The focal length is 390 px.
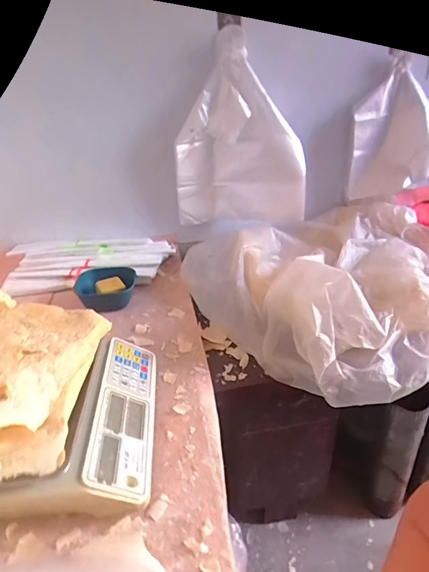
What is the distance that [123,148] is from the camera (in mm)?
1183

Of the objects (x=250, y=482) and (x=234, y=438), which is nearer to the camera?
(x=234, y=438)

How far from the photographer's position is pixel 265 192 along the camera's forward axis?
1.219 meters

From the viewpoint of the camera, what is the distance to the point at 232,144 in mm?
1157

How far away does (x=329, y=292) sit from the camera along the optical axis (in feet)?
2.441

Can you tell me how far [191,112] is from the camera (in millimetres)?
1114

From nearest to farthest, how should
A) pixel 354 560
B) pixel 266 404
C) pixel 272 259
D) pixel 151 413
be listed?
pixel 151 413 < pixel 266 404 < pixel 272 259 < pixel 354 560

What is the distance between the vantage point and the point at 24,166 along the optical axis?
127.9 cm

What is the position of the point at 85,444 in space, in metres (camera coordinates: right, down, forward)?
(-0.171, 0.210, 0.524)

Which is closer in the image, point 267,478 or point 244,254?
point 244,254

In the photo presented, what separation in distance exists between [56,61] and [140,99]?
0.866 feet

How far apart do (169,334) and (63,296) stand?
1.221ft

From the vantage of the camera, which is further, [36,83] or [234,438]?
[36,83]

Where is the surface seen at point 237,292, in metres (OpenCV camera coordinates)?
(0.055, 0.016, 0.939)

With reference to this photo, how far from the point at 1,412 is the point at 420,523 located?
424mm

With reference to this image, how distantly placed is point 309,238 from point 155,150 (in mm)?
544

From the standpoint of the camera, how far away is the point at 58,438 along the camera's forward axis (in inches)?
19.02

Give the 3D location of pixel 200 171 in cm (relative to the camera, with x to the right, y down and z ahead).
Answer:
(-4.3, -34.4, 118.7)

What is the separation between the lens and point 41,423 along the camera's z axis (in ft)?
1.559

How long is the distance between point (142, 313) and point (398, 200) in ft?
3.033

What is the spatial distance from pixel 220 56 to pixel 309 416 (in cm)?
102.3

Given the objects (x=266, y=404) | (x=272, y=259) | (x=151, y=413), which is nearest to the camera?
(x=151, y=413)

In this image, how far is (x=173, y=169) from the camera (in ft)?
3.846
